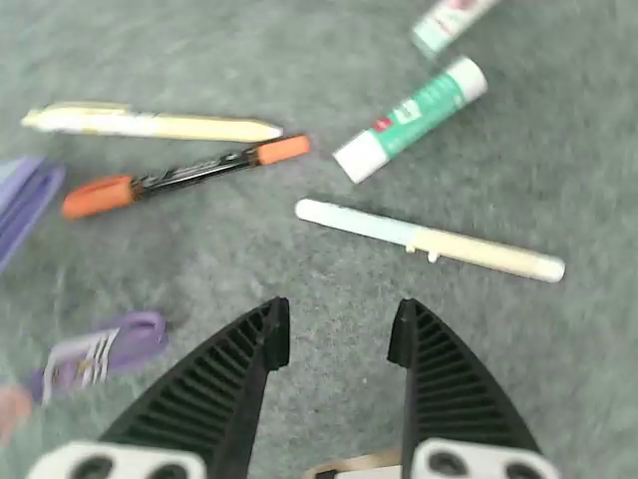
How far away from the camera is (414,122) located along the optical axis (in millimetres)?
216

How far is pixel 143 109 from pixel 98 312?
122 millimetres

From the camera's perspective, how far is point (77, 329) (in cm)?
27.4

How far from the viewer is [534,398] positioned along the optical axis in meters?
0.241

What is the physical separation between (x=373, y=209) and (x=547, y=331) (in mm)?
111

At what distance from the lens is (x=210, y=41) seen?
24.6 centimetres

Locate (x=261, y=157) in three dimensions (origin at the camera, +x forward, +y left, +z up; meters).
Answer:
(0.240, 0.028, 0.042)

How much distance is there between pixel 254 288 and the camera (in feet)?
0.838

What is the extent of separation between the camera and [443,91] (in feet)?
0.697

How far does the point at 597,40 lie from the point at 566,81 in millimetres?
24

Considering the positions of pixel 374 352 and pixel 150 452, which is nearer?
pixel 150 452

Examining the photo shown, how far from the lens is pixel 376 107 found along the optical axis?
0.779 feet

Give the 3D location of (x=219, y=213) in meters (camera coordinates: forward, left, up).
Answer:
(0.255, 0.053, 0.013)

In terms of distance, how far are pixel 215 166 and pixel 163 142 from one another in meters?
0.036

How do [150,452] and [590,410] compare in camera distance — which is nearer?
[150,452]

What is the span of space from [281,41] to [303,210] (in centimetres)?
9.0

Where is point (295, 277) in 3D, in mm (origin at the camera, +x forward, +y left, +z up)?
(251, 10, -24)

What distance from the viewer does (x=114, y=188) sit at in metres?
0.246

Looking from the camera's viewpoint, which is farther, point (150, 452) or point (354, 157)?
point (354, 157)

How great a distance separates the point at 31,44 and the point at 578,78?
29.9 centimetres

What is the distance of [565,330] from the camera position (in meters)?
0.236
